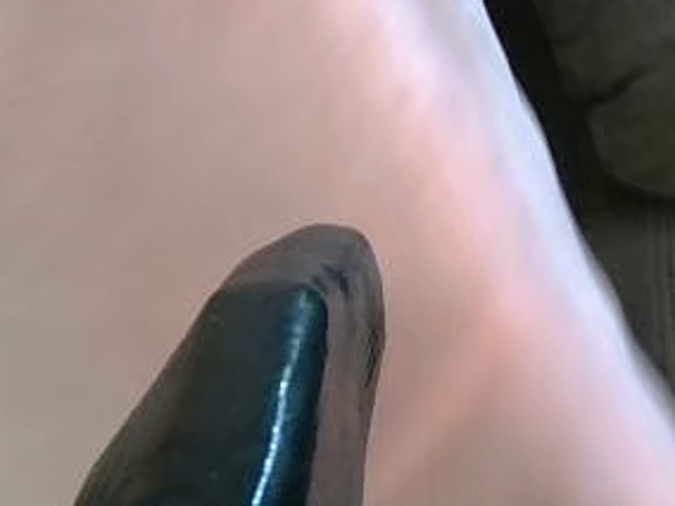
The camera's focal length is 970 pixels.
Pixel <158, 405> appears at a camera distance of 6.9 cm.
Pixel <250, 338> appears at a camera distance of 7.1 cm.
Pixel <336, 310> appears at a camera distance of 7.6 cm.
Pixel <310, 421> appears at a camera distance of 6.5 cm.
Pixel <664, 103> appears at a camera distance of 30.5 cm.
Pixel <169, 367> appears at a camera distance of 7.3 cm.
